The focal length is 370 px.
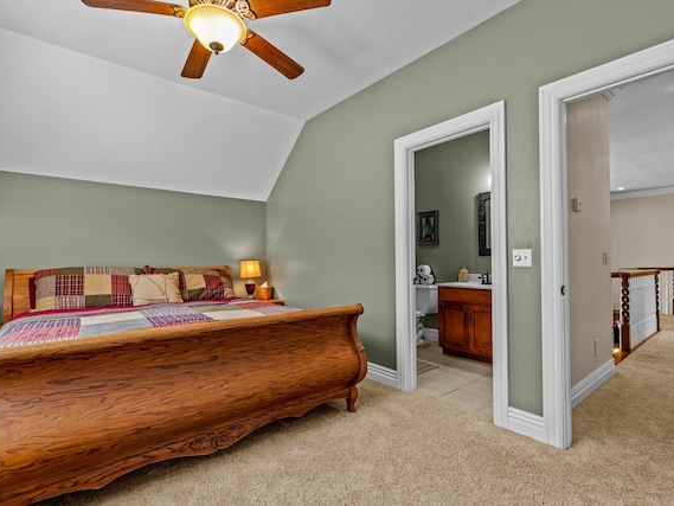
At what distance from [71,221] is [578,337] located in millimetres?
4545

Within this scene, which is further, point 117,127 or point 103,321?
point 117,127

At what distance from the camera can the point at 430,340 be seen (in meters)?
4.73

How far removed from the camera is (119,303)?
3.35 metres

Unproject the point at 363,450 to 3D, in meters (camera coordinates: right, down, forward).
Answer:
(0.14, 1.08, 2.02)

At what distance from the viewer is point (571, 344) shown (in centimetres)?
264

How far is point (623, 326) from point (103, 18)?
215 inches

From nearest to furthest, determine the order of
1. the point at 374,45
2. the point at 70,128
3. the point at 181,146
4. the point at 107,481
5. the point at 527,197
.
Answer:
the point at 107,481, the point at 527,197, the point at 374,45, the point at 70,128, the point at 181,146

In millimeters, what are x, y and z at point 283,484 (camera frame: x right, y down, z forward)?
(-251, 1084, 1725)

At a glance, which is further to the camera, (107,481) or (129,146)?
(129,146)

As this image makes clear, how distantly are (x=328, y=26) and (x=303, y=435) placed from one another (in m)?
2.60

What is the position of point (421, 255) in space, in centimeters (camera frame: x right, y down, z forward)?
(112, 3, 497)

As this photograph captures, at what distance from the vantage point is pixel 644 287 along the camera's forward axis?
4647 millimetres

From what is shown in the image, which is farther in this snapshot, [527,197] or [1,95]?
[1,95]

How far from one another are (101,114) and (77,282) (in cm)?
151

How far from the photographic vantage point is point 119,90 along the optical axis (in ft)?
10.0

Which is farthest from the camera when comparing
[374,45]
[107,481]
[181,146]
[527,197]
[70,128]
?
[181,146]

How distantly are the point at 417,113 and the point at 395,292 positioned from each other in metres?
1.41

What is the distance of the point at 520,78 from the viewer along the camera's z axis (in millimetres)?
2256

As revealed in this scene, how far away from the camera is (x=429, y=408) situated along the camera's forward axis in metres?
2.60

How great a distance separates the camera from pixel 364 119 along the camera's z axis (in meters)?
3.29

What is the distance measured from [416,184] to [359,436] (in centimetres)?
348

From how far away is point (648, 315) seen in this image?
4.83 metres
